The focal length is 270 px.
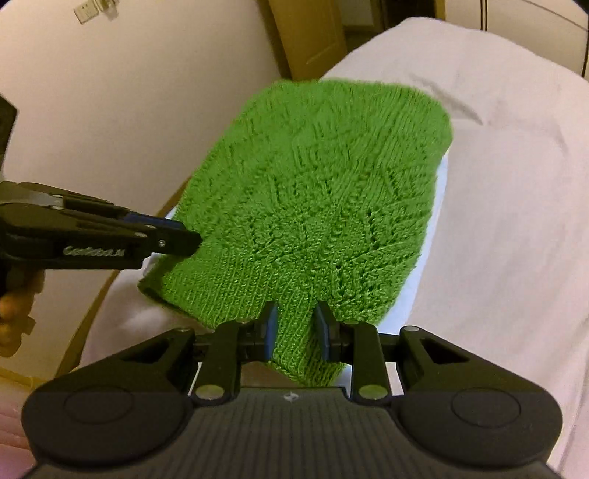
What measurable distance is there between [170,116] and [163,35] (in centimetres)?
39.8

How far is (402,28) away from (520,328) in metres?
0.861

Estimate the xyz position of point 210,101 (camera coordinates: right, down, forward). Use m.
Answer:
(-0.426, -0.748, 1.198)

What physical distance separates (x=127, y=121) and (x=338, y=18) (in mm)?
1694

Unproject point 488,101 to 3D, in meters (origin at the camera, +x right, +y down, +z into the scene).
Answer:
(0.328, -0.248, 0.324)

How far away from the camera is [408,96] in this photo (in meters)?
0.212

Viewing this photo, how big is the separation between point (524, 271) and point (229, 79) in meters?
1.492

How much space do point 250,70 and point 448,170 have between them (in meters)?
1.438

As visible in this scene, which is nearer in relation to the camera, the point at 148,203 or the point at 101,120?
the point at 101,120

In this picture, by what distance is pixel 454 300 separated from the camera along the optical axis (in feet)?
0.714

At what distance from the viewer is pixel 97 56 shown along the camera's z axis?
619 mm

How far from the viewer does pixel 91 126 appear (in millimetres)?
748

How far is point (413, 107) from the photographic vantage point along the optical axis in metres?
0.206

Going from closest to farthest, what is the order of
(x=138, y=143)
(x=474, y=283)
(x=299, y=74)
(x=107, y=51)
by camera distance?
1. (x=474, y=283)
2. (x=107, y=51)
3. (x=138, y=143)
4. (x=299, y=74)

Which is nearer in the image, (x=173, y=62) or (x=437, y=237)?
(x=437, y=237)

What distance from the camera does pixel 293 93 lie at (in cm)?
25.9

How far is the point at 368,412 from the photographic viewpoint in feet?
0.167

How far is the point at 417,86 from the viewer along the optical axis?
15.20 inches

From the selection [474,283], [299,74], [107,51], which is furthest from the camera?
[299,74]

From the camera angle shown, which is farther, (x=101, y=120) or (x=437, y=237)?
(x=101, y=120)

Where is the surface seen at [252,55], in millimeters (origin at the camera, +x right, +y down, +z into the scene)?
(-238, -1098, 1258)

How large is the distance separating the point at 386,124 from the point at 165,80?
3.807 ft

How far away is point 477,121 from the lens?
311 mm
